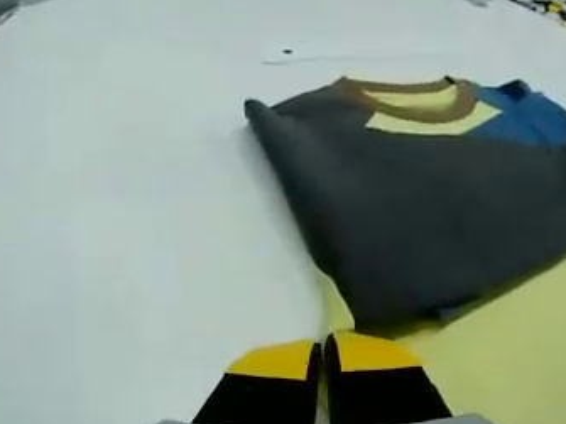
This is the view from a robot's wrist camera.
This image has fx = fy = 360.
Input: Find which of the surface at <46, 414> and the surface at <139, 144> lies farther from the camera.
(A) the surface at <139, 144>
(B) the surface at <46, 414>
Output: A
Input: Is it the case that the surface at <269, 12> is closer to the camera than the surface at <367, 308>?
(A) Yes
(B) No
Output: B
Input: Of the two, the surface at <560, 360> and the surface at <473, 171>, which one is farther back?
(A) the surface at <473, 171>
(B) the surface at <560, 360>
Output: A
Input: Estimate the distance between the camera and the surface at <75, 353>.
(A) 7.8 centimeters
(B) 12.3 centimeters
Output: B
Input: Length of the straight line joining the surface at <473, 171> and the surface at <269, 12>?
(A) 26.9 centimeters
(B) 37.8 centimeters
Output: B
